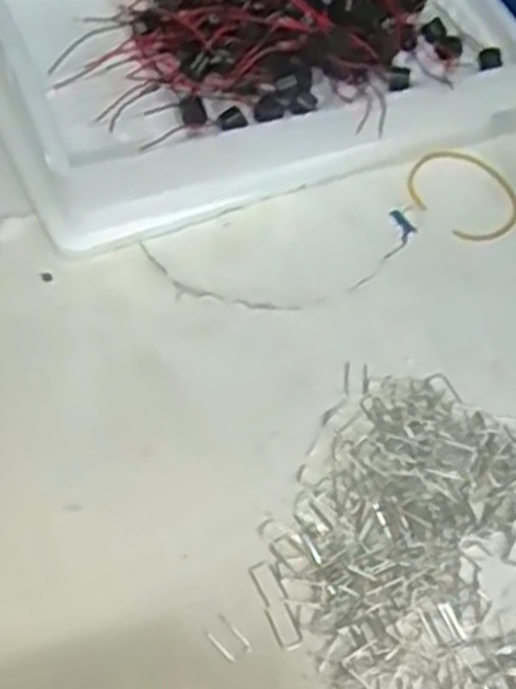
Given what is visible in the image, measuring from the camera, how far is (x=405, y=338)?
0.394 m

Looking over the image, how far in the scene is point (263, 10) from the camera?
413 mm

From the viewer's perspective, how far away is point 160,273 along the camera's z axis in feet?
1.307

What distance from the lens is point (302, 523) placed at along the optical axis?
0.343 m

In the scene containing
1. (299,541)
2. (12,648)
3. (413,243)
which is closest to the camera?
(12,648)

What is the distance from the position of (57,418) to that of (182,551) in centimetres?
7.3

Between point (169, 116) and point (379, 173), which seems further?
point (379, 173)

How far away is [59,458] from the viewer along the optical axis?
1.141 feet

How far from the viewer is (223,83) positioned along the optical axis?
40.7 centimetres

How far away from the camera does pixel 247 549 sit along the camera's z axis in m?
0.335

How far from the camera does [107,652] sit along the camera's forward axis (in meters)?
0.311

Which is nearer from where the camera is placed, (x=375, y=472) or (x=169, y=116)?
(x=375, y=472)

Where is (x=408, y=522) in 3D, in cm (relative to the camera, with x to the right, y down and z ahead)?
(5.7, 6.7, 34.4)

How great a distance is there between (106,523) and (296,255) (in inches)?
5.98

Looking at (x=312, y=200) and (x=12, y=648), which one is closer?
(x=12, y=648)

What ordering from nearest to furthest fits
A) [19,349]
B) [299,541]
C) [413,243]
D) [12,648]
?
1. [12,648]
2. [299,541]
3. [19,349]
4. [413,243]

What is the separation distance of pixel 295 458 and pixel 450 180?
0.582 feet

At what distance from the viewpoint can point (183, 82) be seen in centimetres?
40.1

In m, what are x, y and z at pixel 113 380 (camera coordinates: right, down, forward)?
(-0.059, 0.015, 0.371)

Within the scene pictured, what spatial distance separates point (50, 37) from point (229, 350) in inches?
6.59

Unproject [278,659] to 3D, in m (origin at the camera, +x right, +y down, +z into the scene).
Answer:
(0.007, 0.109, 0.314)

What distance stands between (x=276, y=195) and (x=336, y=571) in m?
0.183

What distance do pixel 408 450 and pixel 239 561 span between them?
8.1cm
